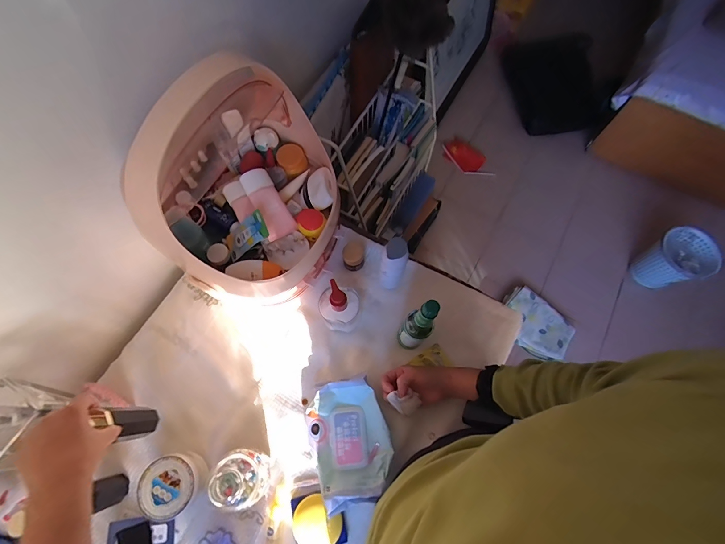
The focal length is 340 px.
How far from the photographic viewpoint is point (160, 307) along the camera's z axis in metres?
0.697

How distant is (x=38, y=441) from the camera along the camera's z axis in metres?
0.370

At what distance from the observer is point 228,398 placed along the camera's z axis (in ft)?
2.086

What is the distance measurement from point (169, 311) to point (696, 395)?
76.4 cm

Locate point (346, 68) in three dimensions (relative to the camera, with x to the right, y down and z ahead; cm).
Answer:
(-3.8, -48.7, 82.7)

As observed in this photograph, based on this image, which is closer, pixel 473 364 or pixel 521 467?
pixel 521 467

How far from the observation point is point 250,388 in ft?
2.098

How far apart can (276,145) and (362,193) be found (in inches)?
17.61

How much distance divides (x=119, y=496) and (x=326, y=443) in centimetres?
34.7

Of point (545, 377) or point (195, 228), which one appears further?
point (195, 228)

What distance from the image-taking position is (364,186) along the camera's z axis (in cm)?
101.6

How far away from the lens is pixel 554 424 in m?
0.262

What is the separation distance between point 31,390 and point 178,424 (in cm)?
22.1

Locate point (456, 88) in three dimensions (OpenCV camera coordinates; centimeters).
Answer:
(50.1, -97.2, 183.1)

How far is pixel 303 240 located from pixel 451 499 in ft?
1.382

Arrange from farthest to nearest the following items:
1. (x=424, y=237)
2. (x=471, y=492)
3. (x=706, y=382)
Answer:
(x=424, y=237)
(x=471, y=492)
(x=706, y=382)

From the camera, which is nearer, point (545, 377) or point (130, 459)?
point (545, 377)

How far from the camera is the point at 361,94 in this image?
3.080ft

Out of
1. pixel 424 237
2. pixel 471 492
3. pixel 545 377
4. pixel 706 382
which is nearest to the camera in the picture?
pixel 706 382

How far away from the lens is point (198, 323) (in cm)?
67.9

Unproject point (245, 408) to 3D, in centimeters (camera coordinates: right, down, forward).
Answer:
(-21.2, 24.9, 62.8)

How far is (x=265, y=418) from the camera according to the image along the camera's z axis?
620mm

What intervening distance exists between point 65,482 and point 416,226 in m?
1.254
